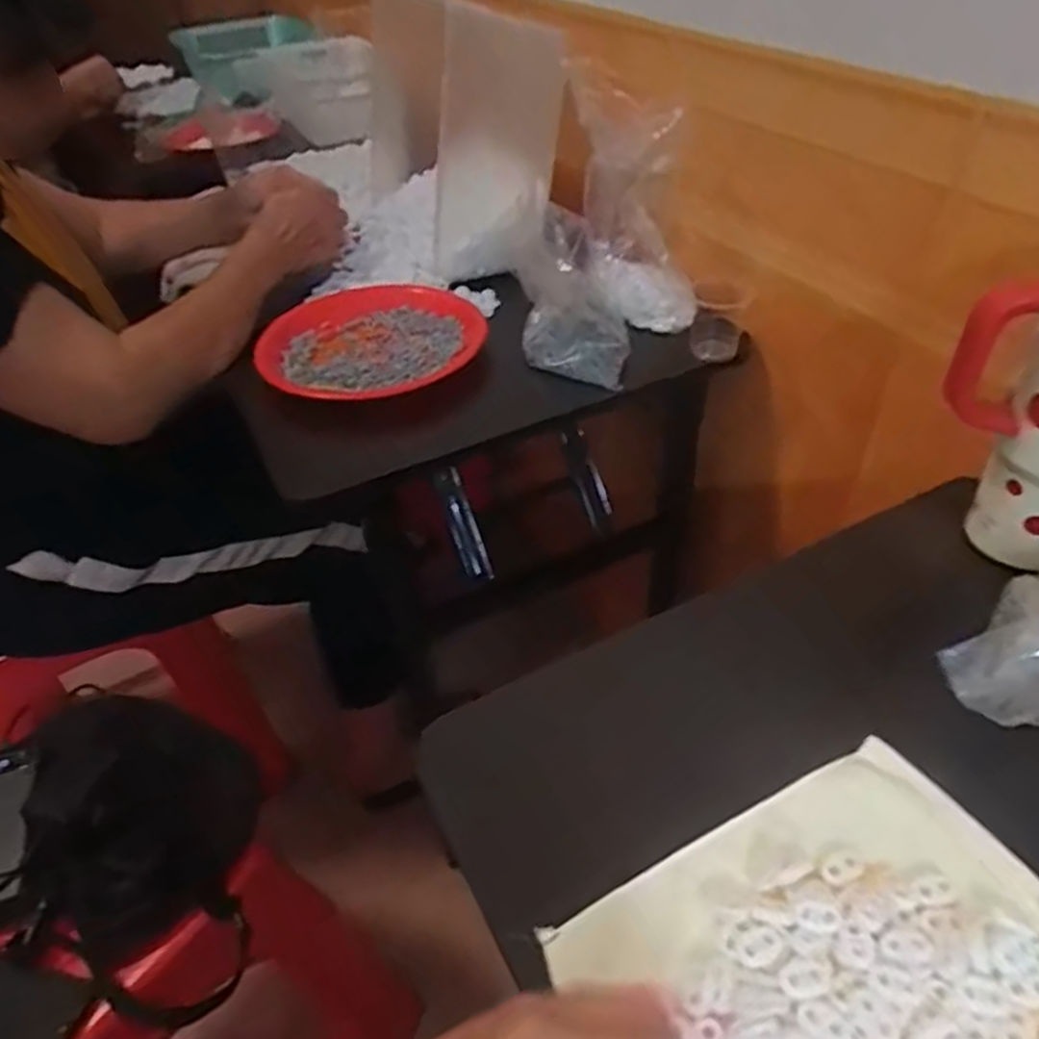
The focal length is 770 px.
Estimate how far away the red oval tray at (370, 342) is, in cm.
81.7
